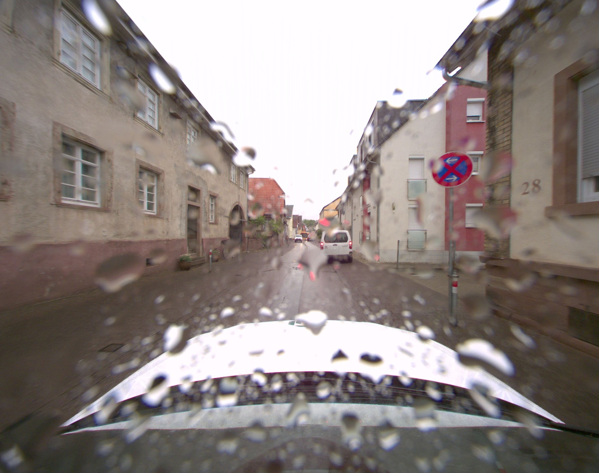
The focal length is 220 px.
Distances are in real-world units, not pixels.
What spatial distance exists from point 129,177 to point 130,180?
0.08 meters

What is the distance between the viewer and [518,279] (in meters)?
3.80

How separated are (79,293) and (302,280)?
5.66m

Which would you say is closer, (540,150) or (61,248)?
(540,150)

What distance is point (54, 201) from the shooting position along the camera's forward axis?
4.62m

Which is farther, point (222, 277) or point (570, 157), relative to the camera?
point (222, 277)

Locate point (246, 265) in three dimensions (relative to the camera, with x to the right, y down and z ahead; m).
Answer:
(-2.76, 1.44, 10.75)

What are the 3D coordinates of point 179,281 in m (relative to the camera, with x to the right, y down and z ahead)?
(-3.82, 1.43, 6.91)

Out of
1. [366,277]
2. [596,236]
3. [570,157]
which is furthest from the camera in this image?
[366,277]

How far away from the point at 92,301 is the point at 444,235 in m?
14.7

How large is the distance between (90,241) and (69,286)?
3.44ft

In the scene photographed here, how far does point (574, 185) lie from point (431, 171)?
1.81m

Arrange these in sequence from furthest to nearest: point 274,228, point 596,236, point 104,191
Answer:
point 274,228 → point 104,191 → point 596,236

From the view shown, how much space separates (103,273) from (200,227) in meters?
5.45

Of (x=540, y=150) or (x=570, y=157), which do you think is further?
(x=540, y=150)

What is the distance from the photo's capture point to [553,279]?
3.26 m

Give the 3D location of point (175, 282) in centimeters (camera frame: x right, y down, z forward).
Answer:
(-392, 143, 688)

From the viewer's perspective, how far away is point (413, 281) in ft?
23.2

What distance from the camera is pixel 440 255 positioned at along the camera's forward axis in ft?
41.5

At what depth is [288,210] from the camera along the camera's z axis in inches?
2655

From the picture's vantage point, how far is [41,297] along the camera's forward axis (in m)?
4.39

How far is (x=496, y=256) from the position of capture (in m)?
4.18

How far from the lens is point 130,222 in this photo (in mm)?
6555
